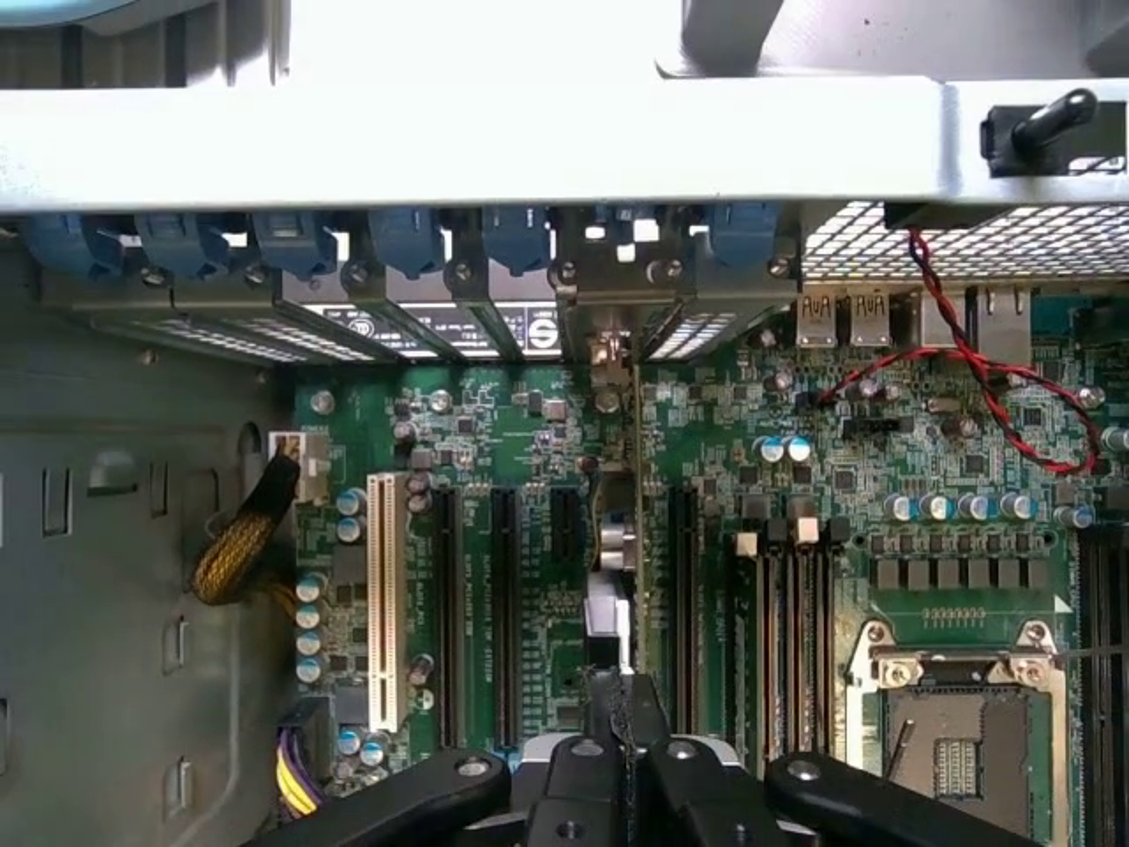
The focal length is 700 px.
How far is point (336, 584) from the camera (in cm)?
24.2
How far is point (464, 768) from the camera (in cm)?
10.1
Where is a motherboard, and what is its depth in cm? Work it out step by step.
Pixel: (849, 577)
Endpoints: (297, 545), (1097, 602)
Apparent size = √((1097 - 297)² + (602 - 545)²) = 802 px
Physical size ≈ 28.1 cm
Distance = focal length · physical size / apparent size = 700 · 28.1 / 802 = 24.5 cm
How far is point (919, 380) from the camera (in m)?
0.24
